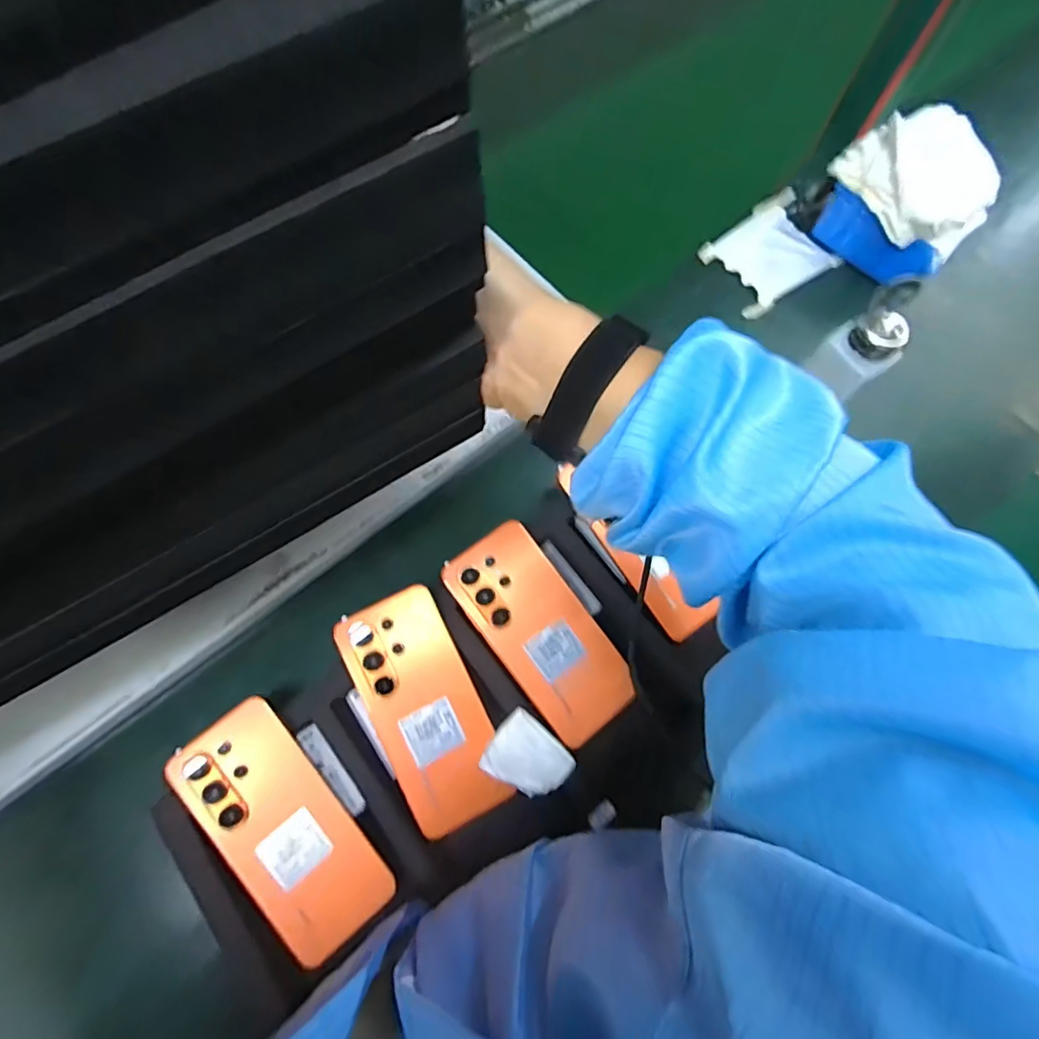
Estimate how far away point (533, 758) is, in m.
0.377
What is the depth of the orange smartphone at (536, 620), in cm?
41.5
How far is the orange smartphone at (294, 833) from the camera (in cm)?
36.4
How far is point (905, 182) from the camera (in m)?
0.487
